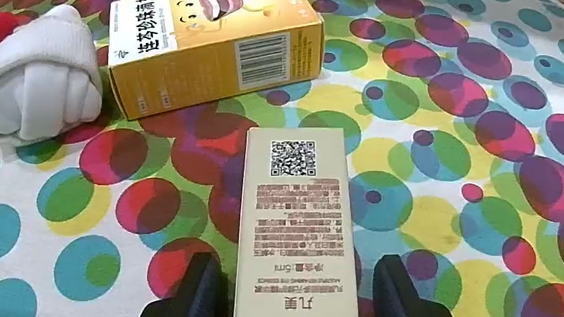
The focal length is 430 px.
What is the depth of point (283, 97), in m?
0.174
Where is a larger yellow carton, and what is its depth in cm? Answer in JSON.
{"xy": [213, 39], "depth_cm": 15.2}
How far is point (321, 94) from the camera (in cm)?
17.6
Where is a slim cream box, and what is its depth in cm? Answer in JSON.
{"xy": [294, 270], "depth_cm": 9.7}
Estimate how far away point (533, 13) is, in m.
0.227
